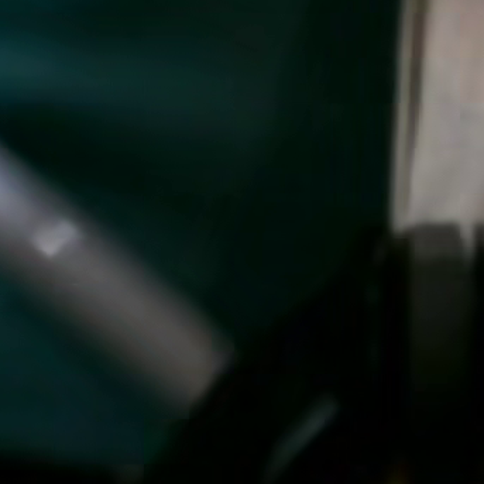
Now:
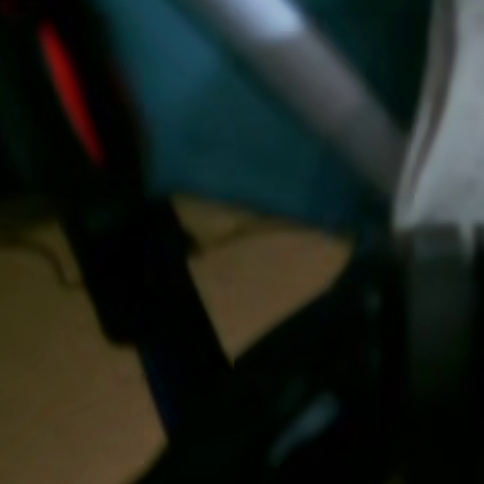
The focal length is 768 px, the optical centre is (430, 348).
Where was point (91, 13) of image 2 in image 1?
out of view
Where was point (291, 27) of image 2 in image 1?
[72, 243]
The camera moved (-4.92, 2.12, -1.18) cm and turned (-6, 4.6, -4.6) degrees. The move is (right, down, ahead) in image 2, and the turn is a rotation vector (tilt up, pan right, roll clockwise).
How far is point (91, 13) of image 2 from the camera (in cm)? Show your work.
Match in image 1: out of view, so can't triangulate
Estimated depth ≈ 13.6 cm
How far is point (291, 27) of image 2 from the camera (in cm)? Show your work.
Match in image 1: (72, 243)
Lens distortion: small
Corrected for the turn = (72, 243) rotated by (6, -4.6, 4.6) degrees = (-2, 120)
Disparity in x = -2 − 291 = -293 px
Pixels from centre = -2 − 430 = -432 px
Depth = (focal length × move right − pixels from centre × move ahead) / disparity = (768 × (-4.92) − (-432) × (-1.18)) / (-293) = (-3778.56 − 509.76) / (-293) = -4288.32 / (-293) = 14.6 cm
